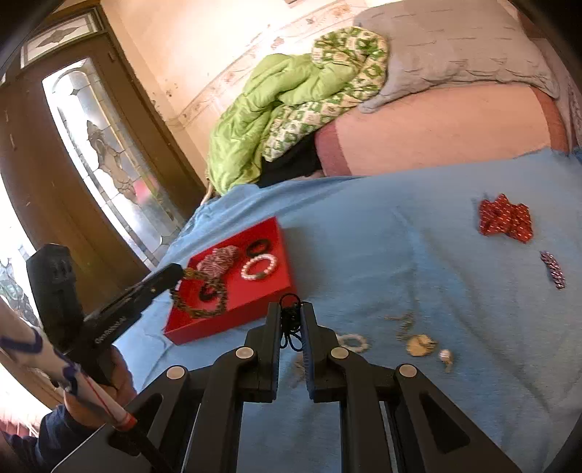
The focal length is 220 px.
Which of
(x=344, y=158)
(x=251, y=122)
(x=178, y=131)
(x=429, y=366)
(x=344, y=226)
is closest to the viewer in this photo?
(x=429, y=366)

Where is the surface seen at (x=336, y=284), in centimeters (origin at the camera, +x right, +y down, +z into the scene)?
(6.8, 4.5, 29.9)

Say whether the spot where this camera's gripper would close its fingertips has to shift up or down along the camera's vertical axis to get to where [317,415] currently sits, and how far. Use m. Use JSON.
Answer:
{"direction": "down", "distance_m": 0.116}

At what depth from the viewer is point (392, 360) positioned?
0.179 meters

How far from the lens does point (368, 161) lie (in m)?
0.535

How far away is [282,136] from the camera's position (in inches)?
25.10

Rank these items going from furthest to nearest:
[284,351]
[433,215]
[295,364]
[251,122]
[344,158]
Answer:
[251,122]
[344,158]
[433,215]
[284,351]
[295,364]

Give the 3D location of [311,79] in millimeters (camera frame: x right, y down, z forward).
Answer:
(73, -502, 510)

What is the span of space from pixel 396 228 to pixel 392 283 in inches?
4.55

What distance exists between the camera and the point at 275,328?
0.092 metres

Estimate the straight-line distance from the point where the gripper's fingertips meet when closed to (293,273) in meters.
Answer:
0.233

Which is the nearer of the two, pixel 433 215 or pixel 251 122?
pixel 433 215

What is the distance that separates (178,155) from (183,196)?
25.4cm

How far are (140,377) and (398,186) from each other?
2.125 feet

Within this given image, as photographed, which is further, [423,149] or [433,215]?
[423,149]

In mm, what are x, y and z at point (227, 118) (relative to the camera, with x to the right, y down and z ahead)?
(-235, -525, 749)

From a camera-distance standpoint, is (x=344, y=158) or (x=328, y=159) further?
(x=328, y=159)

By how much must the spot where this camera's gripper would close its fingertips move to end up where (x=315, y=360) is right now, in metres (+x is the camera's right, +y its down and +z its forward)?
(0.009, 0.002, -0.058)

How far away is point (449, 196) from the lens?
0.316 m

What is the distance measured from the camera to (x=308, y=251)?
1.280 ft

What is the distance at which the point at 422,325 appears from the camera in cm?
19.1

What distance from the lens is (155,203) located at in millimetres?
1056

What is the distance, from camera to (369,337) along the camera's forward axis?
0.214 metres

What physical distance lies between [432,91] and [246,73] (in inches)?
30.76

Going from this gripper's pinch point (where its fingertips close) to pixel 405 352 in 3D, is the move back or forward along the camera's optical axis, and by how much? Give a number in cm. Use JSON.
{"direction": "forward", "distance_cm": 5.0}

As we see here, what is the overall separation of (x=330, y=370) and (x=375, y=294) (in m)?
0.205

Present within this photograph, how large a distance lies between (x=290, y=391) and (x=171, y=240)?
1.162m
